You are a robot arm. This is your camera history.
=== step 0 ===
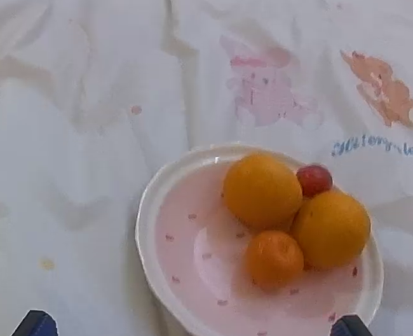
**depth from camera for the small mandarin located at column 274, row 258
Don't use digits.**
ten inches

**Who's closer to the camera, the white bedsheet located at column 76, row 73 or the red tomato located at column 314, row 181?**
the red tomato

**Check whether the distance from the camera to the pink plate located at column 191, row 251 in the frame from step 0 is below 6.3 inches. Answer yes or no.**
no

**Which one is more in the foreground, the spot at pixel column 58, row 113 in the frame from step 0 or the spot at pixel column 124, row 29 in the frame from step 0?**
the spot at pixel column 58, row 113 in the frame from step 0

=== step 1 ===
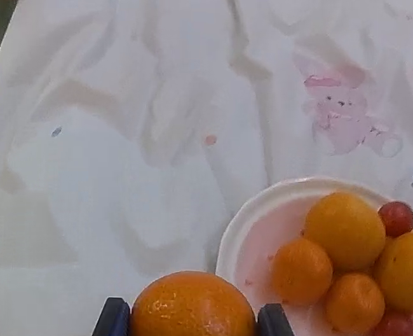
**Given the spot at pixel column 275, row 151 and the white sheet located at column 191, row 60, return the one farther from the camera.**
the white sheet located at column 191, row 60

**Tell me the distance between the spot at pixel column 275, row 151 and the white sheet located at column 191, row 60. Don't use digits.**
six inches

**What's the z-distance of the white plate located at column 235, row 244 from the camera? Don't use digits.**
eleven inches

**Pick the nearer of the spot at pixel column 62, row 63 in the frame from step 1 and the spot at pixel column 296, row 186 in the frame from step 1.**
the spot at pixel column 296, row 186 in the frame from step 1

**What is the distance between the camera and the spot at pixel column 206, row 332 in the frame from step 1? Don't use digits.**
four inches

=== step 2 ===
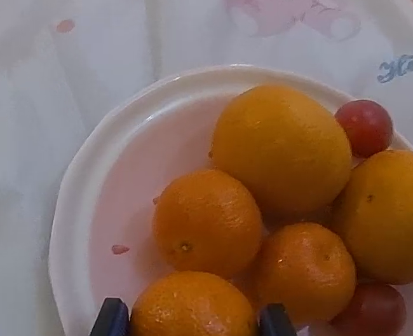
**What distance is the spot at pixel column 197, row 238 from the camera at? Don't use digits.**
six inches

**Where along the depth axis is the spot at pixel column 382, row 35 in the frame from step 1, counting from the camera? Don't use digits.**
nineteen inches

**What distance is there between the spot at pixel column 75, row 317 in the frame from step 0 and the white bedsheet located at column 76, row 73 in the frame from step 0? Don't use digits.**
ten inches

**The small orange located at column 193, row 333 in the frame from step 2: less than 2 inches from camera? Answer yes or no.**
no

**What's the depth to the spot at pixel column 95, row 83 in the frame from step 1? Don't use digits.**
fifteen inches

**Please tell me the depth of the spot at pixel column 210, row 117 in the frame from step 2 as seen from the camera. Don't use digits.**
eight inches

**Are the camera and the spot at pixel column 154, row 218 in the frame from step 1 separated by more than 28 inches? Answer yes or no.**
no

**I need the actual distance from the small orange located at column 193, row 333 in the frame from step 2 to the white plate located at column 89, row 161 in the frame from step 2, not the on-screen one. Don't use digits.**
four inches

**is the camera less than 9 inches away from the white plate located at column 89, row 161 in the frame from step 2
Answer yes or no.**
yes

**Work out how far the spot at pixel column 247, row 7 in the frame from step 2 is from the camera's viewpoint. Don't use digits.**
ten inches

